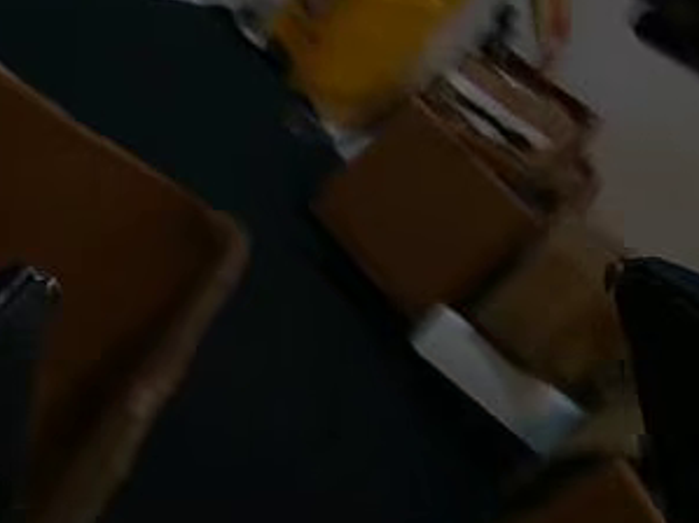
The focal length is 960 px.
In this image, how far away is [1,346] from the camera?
3.56 inches

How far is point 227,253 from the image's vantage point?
462mm

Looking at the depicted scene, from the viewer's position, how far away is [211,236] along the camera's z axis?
1.572 ft

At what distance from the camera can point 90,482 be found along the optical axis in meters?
0.344

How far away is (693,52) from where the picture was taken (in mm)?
254

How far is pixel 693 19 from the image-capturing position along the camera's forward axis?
24.4cm

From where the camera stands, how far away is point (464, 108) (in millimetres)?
1267

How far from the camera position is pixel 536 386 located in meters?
1.247

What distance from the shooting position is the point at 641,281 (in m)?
0.110
